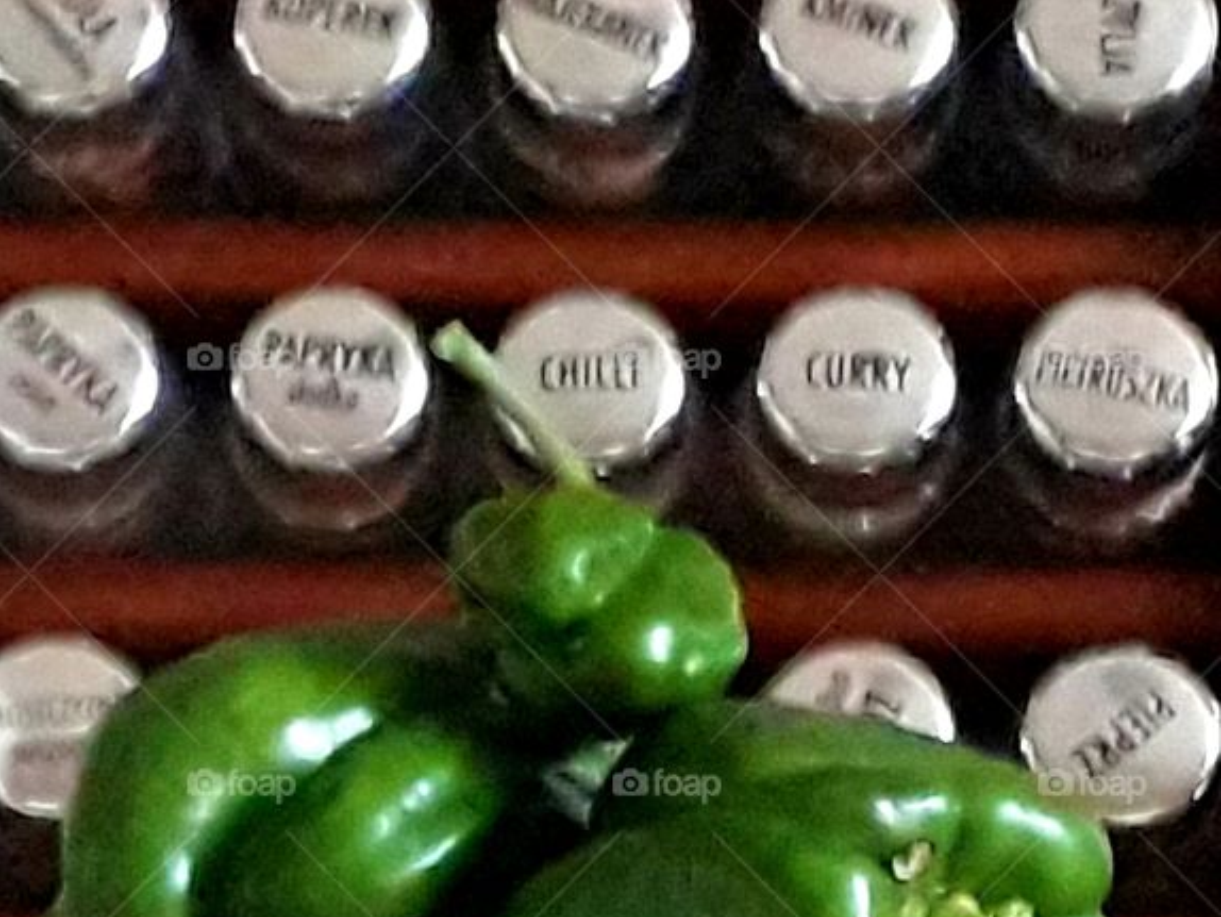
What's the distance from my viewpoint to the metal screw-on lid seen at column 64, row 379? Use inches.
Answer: The camera is 34.2 inches from the metal screw-on lid seen at column 64, row 379.
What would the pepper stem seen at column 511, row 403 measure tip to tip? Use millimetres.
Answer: 37 millimetres, roughly.
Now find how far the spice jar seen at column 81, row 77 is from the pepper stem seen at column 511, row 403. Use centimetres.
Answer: Close to 11.6 centimetres.
